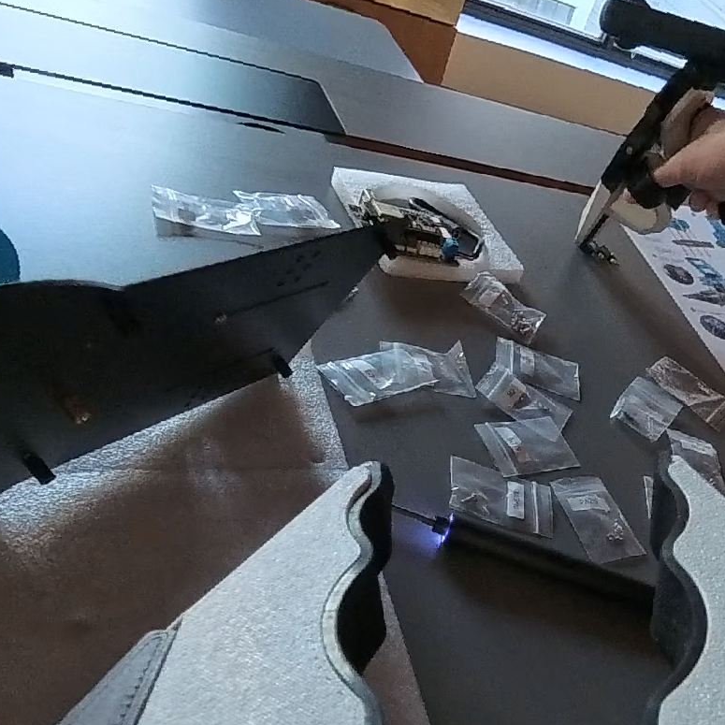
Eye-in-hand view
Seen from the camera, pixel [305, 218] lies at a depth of 23.3in.
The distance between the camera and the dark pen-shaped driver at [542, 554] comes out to 14.7in.
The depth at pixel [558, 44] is 164.4in.
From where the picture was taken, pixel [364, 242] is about 14.1in away.
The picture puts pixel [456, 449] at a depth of 17.4in.
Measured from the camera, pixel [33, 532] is 13.1in away.
